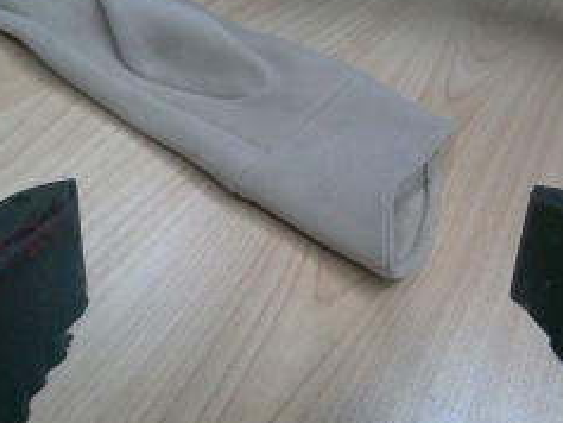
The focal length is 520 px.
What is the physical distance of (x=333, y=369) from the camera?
5.48 inches

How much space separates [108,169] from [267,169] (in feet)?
0.176

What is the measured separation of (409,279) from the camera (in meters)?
0.164

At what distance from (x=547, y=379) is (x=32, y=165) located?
170 millimetres

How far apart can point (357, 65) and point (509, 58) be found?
8.9cm

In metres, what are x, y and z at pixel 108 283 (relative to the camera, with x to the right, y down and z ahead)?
(-0.049, 0.020, 0.143)

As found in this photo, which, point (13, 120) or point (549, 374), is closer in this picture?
point (549, 374)

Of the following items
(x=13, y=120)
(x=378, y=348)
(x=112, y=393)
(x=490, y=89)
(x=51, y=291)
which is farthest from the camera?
(x=490, y=89)

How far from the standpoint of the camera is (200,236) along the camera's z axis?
16.0 cm

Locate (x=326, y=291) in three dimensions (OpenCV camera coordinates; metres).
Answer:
(0.013, 0.023, 0.155)

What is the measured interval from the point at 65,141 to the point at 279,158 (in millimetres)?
75

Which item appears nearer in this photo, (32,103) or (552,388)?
(552,388)

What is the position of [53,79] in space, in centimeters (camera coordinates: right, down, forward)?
(-9.0, -5.2, 19.7)

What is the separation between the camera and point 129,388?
0.126 metres

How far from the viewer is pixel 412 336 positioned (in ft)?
0.493

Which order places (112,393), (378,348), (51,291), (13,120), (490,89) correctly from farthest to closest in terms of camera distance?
(490,89)
(13,120)
(378,348)
(112,393)
(51,291)

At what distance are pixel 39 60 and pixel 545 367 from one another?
210 mm

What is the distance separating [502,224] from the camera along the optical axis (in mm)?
187

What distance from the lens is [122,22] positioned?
20.5 centimetres

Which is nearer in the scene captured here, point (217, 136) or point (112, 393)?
point (112, 393)

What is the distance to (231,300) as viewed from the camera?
147 millimetres

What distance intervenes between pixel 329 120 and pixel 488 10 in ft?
0.559

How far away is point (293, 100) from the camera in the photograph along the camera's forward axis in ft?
0.659
